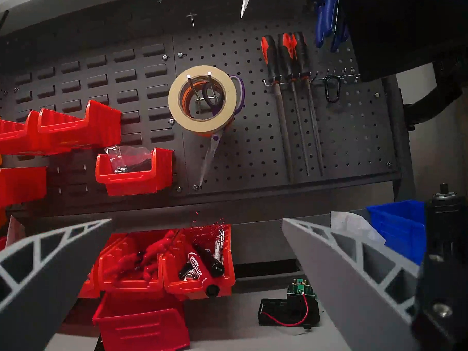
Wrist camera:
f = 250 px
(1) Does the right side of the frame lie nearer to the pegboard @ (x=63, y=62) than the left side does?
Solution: no
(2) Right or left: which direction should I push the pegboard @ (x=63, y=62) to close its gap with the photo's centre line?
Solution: right
